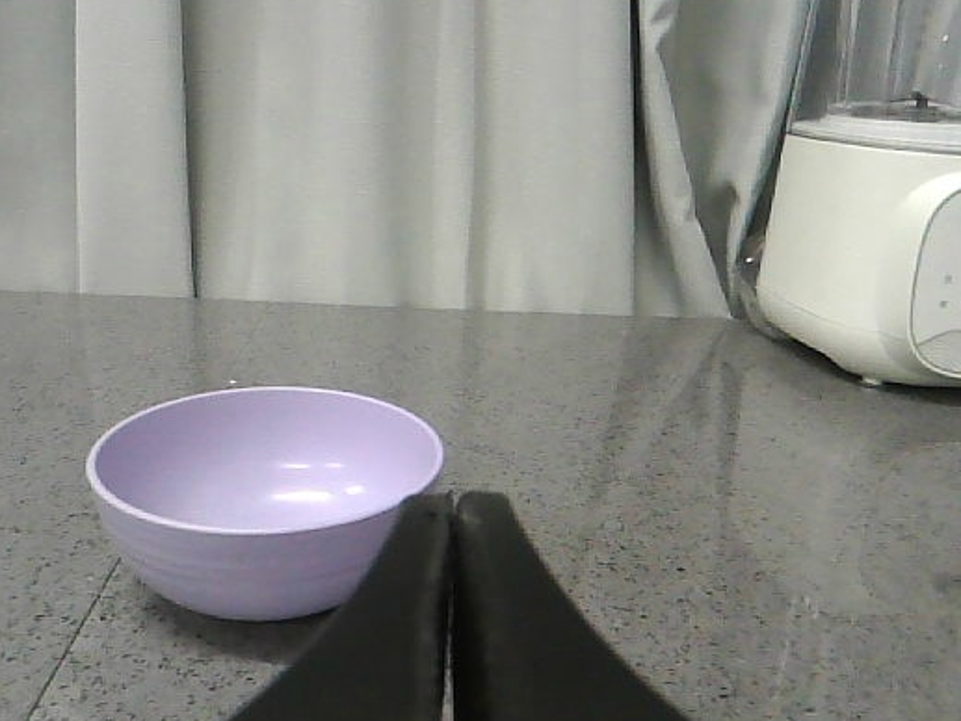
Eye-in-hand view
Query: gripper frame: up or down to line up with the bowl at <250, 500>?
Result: down
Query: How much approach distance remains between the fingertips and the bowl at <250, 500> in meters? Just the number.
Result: 0.248
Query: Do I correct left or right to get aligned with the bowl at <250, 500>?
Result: left
